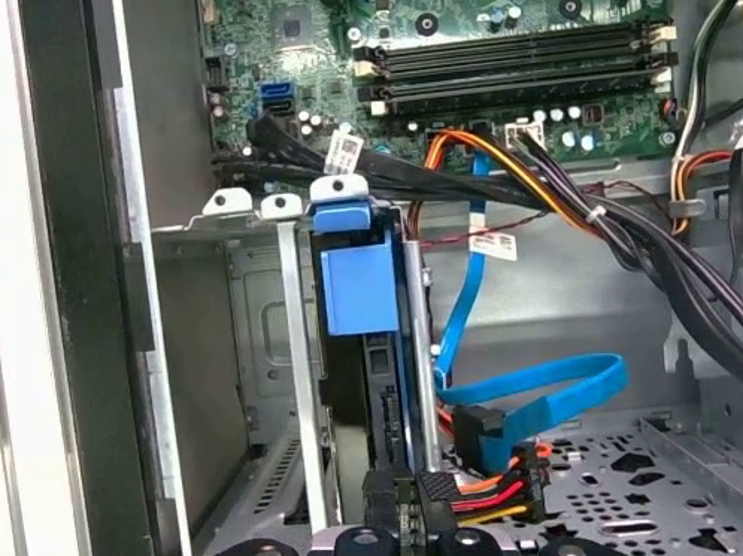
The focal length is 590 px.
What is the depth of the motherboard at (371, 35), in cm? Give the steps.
Actual size ≈ 24.3 cm
Endpoints: (203, 35), (675, 35)
Size in the image = 675 - 203 = 472 px
Distance from the camera = focal length · actual size / size in the image = 590 · 24.3 / 472 = 30.4 cm
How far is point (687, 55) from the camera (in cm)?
31.4
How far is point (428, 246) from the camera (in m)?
0.34
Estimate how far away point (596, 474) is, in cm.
28.0
